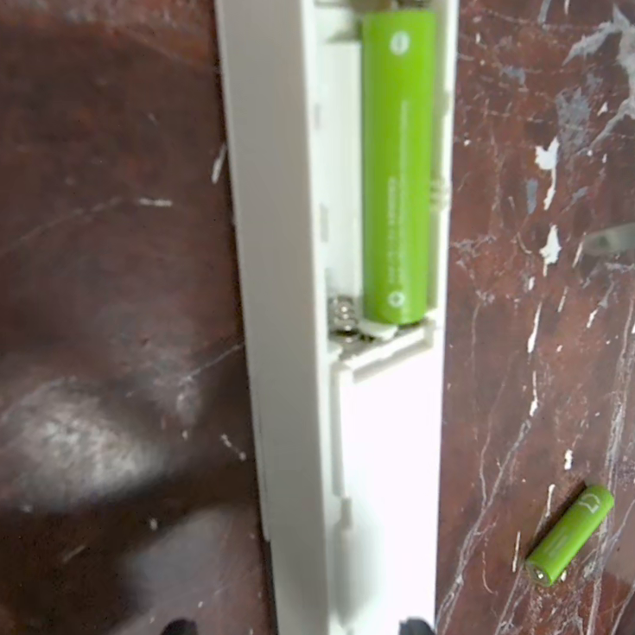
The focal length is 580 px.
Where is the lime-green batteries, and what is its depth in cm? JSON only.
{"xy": [400, 165], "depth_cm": 8.9}
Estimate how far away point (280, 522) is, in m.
0.110
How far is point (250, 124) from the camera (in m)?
0.085
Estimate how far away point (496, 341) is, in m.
0.155
